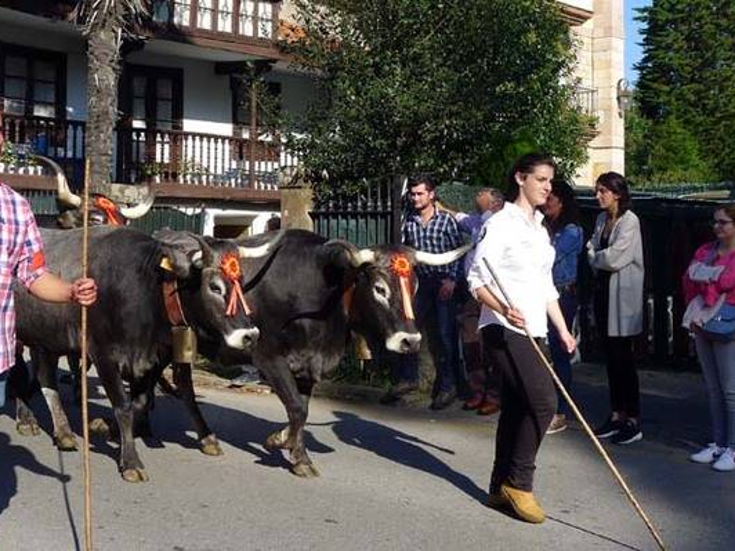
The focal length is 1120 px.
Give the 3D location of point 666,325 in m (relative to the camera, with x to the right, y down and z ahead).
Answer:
(3.22, 0.53, 12.14)

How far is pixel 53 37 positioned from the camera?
23.3m

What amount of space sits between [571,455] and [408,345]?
1869 mm

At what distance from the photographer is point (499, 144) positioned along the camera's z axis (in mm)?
15030

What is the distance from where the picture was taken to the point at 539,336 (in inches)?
259

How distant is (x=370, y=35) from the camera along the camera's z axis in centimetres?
1532

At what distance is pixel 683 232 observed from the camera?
12.2 m

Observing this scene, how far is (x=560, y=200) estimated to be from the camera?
9.49m

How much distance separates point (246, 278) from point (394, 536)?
101 inches

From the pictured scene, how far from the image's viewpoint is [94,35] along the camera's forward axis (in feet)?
55.6

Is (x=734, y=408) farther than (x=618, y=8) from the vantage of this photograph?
No

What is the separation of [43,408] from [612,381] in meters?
5.00

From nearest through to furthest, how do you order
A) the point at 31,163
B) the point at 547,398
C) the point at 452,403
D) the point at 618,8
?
the point at 547,398, the point at 452,403, the point at 31,163, the point at 618,8

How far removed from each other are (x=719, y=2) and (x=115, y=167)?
4327cm

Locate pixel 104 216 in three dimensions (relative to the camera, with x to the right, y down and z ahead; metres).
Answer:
(-2.22, -0.50, 9.44)

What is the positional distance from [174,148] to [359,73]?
932 centimetres

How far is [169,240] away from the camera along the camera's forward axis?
7767mm

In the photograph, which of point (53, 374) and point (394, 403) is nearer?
point (53, 374)

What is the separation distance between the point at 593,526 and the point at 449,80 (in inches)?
372

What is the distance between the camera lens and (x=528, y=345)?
6402 millimetres

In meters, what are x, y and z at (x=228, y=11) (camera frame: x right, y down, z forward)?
(-3.02, -5.74, 24.37)

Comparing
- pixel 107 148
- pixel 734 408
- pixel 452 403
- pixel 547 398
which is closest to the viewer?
pixel 547 398
